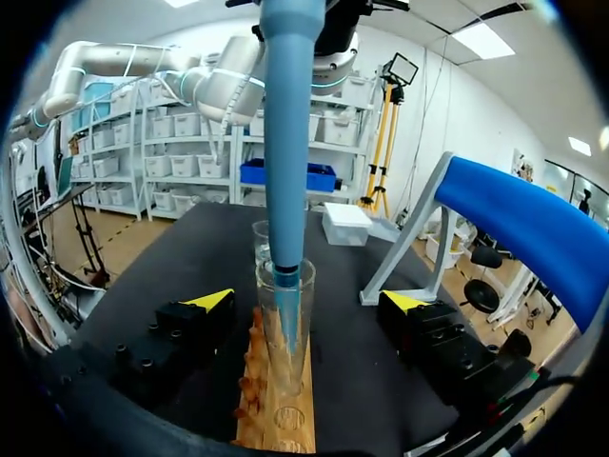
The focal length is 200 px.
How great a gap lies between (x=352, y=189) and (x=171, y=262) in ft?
5.815

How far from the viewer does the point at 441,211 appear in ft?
8.041

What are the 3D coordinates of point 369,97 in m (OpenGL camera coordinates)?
(0.533, 1.087, -1.450)

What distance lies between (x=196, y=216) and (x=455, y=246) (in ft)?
7.232

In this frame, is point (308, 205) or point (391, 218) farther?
point (391, 218)

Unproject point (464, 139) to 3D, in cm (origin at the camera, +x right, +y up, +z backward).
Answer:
(226.6, 120.1, -206.7)

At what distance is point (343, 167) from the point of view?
2229 mm

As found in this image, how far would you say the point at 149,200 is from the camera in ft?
6.087

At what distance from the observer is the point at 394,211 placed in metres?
2.483

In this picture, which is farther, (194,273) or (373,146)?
(373,146)

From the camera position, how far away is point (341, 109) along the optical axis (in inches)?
69.39

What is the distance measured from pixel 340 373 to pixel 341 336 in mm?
63

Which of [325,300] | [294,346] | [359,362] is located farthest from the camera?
[325,300]

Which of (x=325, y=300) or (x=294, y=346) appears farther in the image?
(x=325, y=300)

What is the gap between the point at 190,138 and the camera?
154.7cm

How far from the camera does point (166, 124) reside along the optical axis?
1.479m

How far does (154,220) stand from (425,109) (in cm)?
361.3

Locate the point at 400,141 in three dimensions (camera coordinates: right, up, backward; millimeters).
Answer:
(1104, 976, -2106)

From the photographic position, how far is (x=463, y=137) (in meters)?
2.057

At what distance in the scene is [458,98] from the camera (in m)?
1.816

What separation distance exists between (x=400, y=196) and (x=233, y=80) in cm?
253.7

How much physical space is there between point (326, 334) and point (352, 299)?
0.304ft

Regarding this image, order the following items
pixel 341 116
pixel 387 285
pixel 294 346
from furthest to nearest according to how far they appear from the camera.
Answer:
pixel 341 116 → pixel 387 285 → pixel 294 346
